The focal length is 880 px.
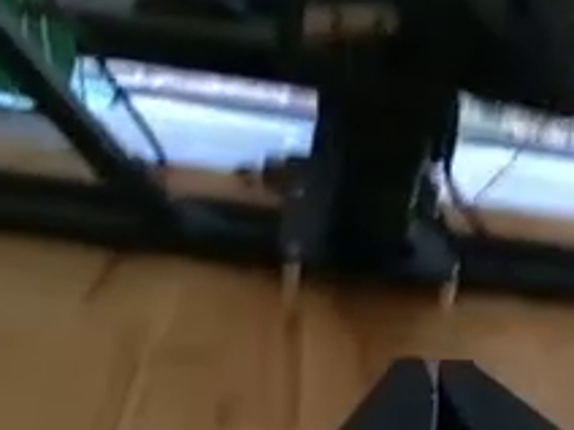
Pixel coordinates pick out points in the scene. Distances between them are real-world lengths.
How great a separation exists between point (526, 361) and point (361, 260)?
5.16 inches

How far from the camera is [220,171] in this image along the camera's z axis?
0.734 m

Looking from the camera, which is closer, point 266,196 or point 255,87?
point 266,196

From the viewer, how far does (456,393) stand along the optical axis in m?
0.092

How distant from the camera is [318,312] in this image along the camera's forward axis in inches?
21.85

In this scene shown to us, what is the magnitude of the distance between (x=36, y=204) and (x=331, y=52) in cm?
30.2

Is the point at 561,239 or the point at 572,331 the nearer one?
the point at 572,331

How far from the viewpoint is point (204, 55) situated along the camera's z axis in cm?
101.3

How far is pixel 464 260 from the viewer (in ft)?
2.031

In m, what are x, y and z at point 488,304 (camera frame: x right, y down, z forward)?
(0.139, 0.062, 0.592)

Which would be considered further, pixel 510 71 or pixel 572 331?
pixel 572 331

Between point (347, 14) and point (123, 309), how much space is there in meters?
0.242

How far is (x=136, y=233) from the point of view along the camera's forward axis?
0.605 metres

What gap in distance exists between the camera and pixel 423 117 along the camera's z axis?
1.785 ft

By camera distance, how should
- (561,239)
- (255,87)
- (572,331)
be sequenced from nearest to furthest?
1. (572,331)
2. (561,239)
3. (255,87)

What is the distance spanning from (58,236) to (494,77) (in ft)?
1.142

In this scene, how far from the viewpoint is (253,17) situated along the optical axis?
41.35 inches

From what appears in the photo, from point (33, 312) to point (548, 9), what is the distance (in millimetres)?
327

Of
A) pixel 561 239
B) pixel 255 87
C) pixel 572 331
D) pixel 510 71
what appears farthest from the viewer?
pixel 255 87

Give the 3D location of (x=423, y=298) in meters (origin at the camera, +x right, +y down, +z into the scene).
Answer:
(0.094, 0.057, 0.589)

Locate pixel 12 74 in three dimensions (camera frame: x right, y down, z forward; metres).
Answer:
(-0.167, -0.086, 0.561)

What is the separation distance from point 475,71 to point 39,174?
1.283 feet

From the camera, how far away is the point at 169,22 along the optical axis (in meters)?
1.005
